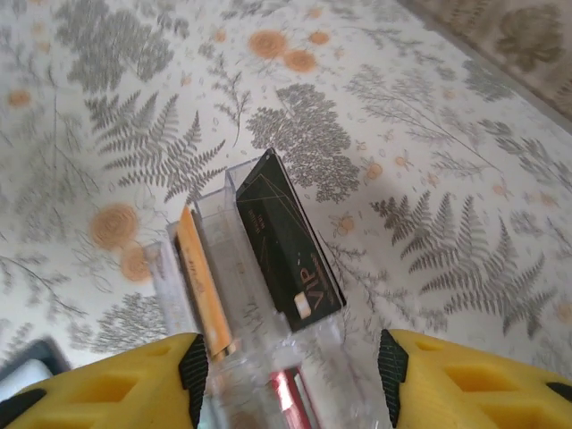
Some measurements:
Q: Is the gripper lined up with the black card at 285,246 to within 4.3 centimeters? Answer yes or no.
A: yes
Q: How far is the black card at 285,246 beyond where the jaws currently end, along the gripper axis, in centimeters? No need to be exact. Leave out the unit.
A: 8
